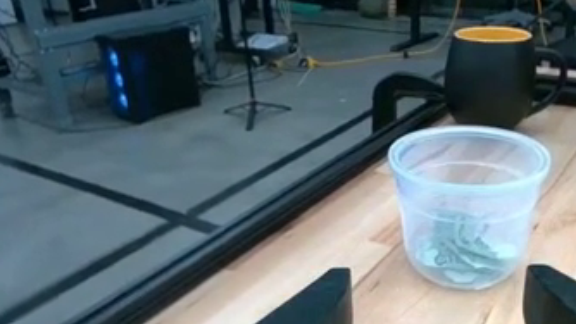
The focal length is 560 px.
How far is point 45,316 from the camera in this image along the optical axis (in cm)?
190.5

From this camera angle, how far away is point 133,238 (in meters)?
2.307

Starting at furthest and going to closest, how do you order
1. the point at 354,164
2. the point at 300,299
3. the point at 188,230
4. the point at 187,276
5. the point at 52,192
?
the point at 52,192 > the point at 188,230 > the point at 354,164 > the point at 187,276 > the point at 300,299

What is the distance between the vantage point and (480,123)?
60.7 cm

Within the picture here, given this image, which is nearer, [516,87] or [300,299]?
[300,299]

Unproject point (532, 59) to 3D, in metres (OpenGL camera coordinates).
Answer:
(0.266, 0.113, -0.580)

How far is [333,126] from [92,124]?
1.482m

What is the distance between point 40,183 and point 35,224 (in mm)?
449

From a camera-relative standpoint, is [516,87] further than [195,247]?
Yes

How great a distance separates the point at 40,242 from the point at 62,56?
1476mm

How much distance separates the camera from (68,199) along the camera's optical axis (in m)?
2.715

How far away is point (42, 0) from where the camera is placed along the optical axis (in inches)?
138.09

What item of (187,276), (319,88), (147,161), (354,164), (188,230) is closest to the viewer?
(187,276)

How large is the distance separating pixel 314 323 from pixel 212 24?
14.830 ft

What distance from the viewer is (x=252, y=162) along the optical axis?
2921 millimetres

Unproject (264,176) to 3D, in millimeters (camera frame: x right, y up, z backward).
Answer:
(-100, -73, -2753)

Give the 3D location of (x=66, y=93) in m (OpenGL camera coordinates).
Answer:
(-1.302, 0.401, -3.686)

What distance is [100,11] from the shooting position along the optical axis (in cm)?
367.7

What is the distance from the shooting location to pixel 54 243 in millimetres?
2347

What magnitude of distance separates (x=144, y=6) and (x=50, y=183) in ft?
4.770

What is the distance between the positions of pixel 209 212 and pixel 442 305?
2153mm

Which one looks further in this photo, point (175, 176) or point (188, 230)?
point (175, 176)

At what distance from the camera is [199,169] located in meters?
2.902
